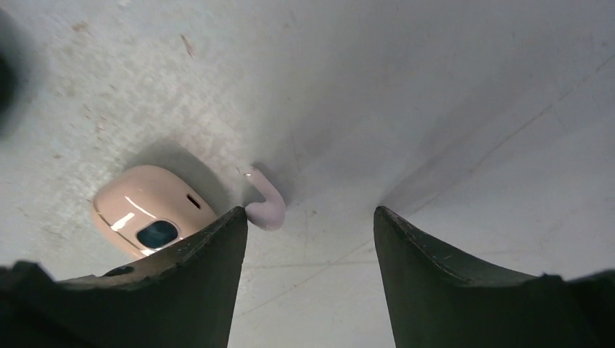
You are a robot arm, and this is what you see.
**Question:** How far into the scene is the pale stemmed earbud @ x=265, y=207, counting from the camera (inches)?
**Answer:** 6 inches

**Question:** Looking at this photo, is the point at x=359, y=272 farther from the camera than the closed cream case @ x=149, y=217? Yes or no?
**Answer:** yes

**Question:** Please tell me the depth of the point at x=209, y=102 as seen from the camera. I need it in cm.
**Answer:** 12 centimeters

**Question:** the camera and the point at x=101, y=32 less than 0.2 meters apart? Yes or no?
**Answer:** yes

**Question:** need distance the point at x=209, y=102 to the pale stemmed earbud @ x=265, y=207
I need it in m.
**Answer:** 0.05 meters

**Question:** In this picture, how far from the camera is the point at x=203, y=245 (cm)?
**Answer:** 10 centimeters

